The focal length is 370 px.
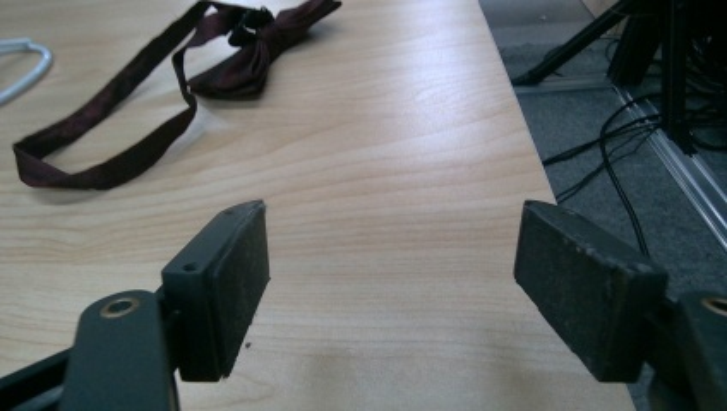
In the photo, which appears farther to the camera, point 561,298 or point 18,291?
point 18,291

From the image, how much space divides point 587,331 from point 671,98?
4.538 ft

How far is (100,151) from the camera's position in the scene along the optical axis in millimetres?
217

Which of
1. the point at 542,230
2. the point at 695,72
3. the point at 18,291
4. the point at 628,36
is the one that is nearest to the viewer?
the point at 542,230

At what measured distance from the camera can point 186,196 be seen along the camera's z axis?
18.1 centimetres

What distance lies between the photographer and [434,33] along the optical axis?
253mm

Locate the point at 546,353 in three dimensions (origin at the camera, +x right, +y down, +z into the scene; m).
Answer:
(0.056, 0.045, 0.113)

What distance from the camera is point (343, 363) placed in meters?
0.119

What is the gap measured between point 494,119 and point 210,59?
0.212 m

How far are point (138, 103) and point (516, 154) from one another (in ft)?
0.783

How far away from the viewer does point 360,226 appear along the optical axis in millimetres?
154

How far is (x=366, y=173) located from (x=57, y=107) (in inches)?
9.43

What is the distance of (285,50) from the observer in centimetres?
26.8

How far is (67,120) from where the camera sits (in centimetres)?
23.8

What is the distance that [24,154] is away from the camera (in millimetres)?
212

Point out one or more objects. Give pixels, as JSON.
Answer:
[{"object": "bow tie", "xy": [249, 52]}]

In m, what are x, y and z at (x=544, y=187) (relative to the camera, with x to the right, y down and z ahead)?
(0.076, -0.007, 0.155)

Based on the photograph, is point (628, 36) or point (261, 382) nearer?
point (261, 382)
